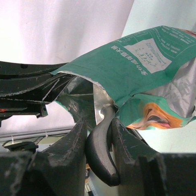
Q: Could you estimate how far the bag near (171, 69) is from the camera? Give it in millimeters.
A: 251 millimeters from the camera.
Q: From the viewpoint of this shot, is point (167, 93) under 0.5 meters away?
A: Yes
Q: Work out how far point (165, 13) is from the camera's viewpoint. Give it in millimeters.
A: The camera is 525 millimeters from point (165, 13).
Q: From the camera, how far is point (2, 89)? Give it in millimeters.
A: About 218 millimeters.
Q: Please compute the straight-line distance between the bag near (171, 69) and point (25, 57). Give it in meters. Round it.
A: Estimated: 0.56 meters.
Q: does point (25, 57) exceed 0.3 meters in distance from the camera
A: Yes
